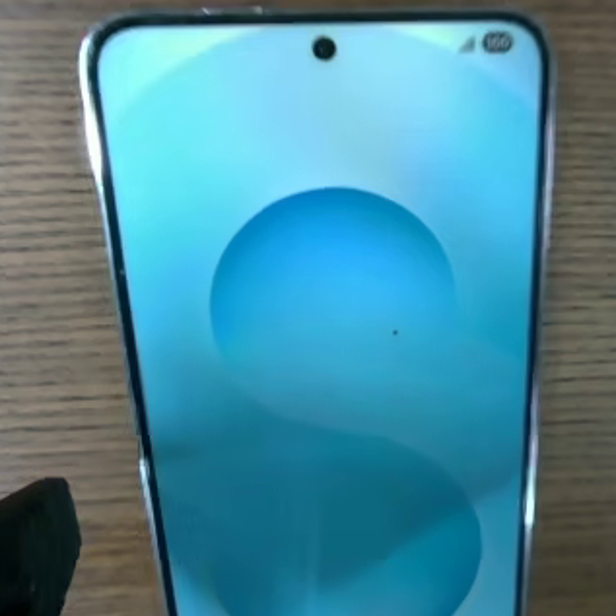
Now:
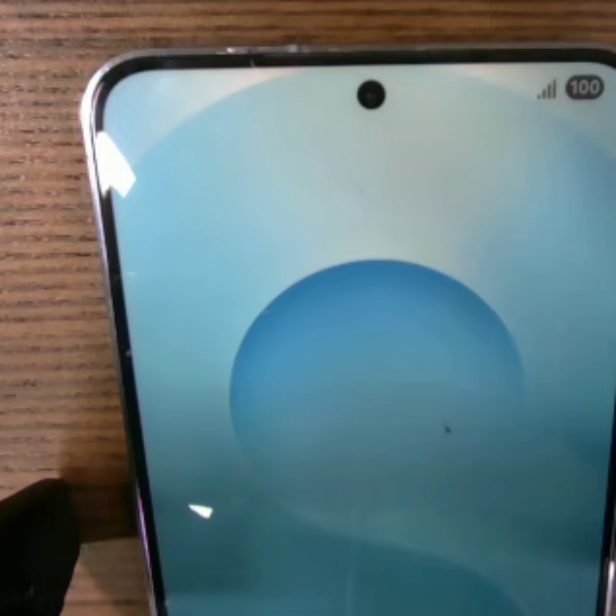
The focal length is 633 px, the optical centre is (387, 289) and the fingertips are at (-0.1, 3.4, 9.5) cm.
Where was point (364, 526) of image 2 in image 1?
[325, 416]
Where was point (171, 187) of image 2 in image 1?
[156, 126]
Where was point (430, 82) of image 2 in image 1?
[372, 38]
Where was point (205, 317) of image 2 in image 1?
[186, 240]
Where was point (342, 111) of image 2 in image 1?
[300, 62]
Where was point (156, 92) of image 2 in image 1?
[141, 47]
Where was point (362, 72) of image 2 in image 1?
[315, 30]
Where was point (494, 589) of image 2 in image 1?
[437, 469]
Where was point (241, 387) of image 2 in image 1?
[219, 299]
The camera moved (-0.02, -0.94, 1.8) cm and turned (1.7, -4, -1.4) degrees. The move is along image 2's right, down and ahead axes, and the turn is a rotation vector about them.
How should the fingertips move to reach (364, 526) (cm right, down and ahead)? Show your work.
Same point in image 1: (325, 416)
Lens distortion: small
Corrected for the turn = (325, 416) rotated by (-1.7, 4, 1.4) degrees = (366, 434)
Shift in y = 434 - 526 = -92 px
Pixels from centre = 434 - 289 = 145 px
Depth = (focal length · move down - pixels from centre · move ahead) / shift = (633 · (-0.94) - 145 · 1.8) / (-92) = (-595.02 - 261) / (-92) = -856.02 / (-92) = 9.3 cm
Right of the camera = (x - centre x) · depth / focal length = (364 - 387) · 9.3 / 633 = -0.3 cm
Down from the camera = (y - centre y) · depth / focal length = (526 - 289) · 9.3 / 633 = 3.5 cm
From the fingertips = (right, down, depth) - fingertips = (-0.3, 3.5, 9.3) - (-0.1, 3.4, 9.5) = (-0.2, 0.1, -0.2) cm
Is that point where the fingertips would close? yes
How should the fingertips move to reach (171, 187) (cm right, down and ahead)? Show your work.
Same point in image 1: (156, 126)
Lens distortion: small
Corrected for the turn = (156, 126) rotated by (-1.7, 4, 1.4) degrees = (210, 144)
Shift in y = 144 - 187 = -43 px
Pixels from centre = 144 - 289 = -145 px
Depth = (focal length · move down - pixels from centre · move ahead) / shift = (633 · (-0.94) - (-145) · 1.8) / (-43) = (-595.02 - (-261)) / (-43) = -334.02 / (-43) = 7.8 cm
Right of the camera = (x - centre x) · depth / focal length = (171 - 387) · 7.8 / 633 = -2.7 cm
Down from the camera = (y - centre y) · depth / focal length = (187 - 289) · 7.8 / 633 = -1.3 cm
From the fingertips = (right, down, depth) - fingertips = (-2.7, -1.3, 7.8) - (-0.1, 3.4, 9.5) = (-2.6, -4.7, -1.7) cm
Is that point where the fingertips would close? no
